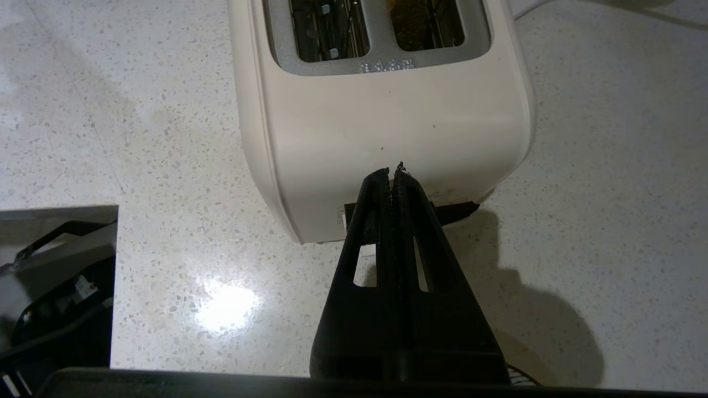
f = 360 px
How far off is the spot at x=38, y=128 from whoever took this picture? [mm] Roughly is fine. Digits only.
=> 287
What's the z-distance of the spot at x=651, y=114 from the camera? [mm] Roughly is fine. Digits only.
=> 334
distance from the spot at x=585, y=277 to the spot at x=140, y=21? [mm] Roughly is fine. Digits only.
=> 446
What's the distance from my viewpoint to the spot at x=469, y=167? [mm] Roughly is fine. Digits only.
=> 145
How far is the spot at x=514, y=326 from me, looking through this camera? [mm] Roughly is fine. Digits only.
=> 288
